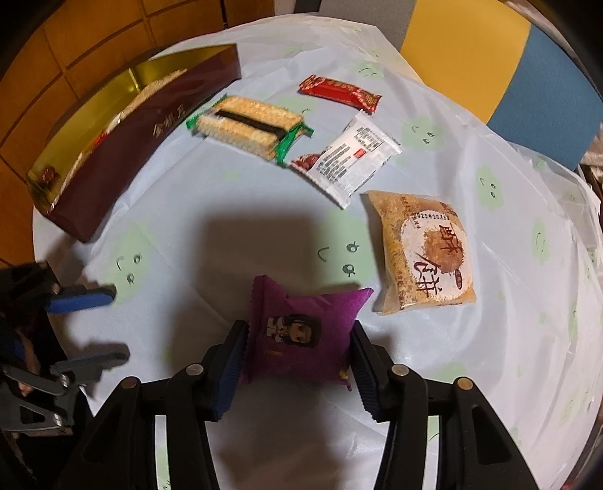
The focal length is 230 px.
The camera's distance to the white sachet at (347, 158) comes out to 14.9 cm.
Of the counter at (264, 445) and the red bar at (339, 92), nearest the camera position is the counter.
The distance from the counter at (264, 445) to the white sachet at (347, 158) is 19.0 cm.
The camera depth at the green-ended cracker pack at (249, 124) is 15.2 cm.
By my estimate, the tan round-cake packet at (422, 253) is 11.8 cm from the camera.
